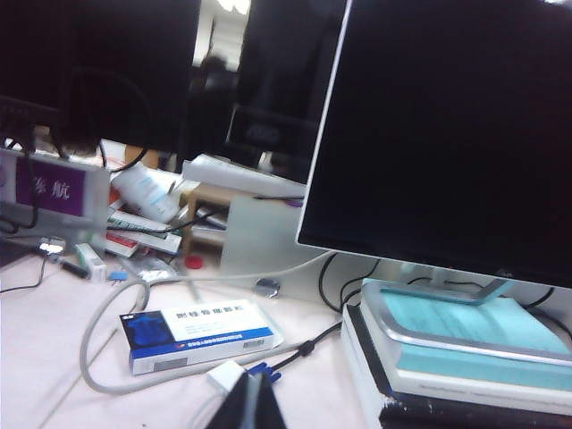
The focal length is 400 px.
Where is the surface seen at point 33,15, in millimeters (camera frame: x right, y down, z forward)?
(-418, -322, 650)

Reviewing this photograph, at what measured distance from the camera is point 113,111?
0.769m

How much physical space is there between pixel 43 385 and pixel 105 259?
1.010 ft

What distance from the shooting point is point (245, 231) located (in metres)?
0.693

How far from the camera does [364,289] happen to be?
0.584m

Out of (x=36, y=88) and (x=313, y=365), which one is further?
(x=36, y=88)

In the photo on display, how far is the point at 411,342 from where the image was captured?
0.474m

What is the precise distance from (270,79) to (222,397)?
0.563 m

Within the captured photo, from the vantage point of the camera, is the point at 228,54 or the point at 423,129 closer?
the point at 423,129

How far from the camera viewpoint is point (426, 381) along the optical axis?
1.519ft

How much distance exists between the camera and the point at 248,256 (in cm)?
70.7

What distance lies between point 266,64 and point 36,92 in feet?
1.307

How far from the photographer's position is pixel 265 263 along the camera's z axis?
2.329 feet

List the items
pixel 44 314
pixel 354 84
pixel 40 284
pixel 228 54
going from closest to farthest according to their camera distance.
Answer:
pixel 354 84, pixel 44 314, pixel 40 284, pixel 228 54

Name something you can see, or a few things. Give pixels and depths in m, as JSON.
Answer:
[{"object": "blue-and-white box", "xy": [201, 332], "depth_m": 0.540}]

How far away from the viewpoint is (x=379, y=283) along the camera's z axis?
0.602 m

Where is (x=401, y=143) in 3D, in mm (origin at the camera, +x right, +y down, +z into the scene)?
(121, -81, 453)

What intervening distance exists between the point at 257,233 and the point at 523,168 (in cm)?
40.4
